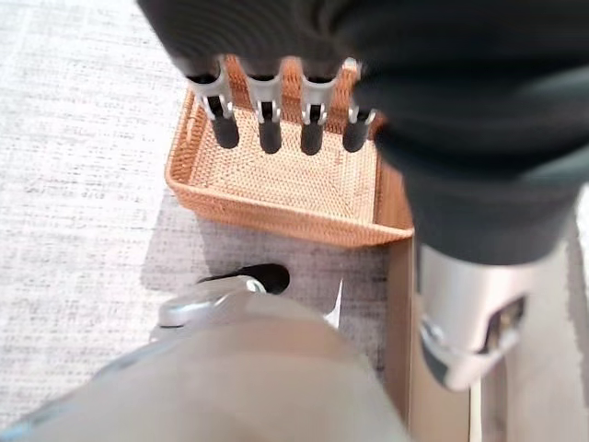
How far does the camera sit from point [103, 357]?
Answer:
56.7 cm
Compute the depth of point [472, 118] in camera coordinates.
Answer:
5.1 cm
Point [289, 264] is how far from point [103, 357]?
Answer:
40.9 cm
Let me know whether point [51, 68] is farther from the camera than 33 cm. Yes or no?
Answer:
yes
